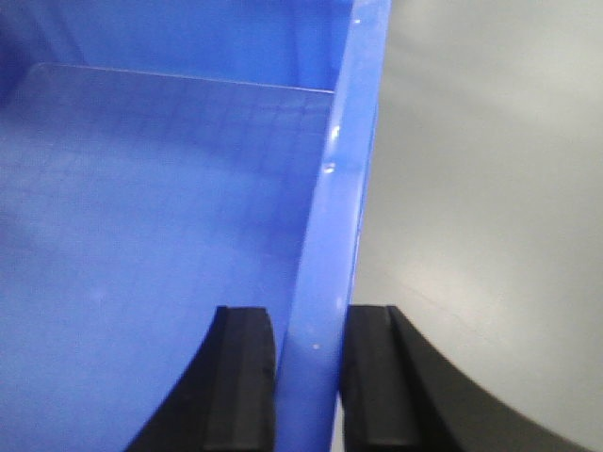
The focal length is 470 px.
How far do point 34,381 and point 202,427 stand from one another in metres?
0.247

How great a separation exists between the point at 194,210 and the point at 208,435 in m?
0.255

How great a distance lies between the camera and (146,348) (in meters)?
0.282

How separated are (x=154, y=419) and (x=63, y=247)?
287 mm

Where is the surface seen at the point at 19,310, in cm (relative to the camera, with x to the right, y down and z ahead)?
(-18.4, 6.6, 30.7)

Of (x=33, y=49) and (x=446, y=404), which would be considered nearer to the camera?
(x=446, y=404)

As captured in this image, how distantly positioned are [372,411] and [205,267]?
0.225m

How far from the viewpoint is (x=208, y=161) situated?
1.102ft

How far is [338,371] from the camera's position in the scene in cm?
11.6

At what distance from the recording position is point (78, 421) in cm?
26.4

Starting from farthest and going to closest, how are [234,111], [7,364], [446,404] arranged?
1. [234,111]
2. [7,364]
3. [446,404]

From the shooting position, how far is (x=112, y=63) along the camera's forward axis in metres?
0.387

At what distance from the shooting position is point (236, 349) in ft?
0.315

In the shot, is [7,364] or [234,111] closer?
[7,364]

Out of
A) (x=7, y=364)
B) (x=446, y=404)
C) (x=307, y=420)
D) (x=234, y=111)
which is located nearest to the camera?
(x=446, y=404)

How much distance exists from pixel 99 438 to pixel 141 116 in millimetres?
229

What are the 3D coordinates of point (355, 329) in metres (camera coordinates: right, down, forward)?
(0.013, 0.027, 0.107)

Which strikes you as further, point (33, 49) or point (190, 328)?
point (33, 49)

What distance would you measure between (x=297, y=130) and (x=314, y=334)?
0.281 metres

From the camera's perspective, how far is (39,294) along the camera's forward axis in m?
0.313

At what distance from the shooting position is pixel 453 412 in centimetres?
7.2

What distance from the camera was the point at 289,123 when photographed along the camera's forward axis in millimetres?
369

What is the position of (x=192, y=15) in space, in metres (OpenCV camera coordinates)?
(-0.087, -0.156, 0.375)
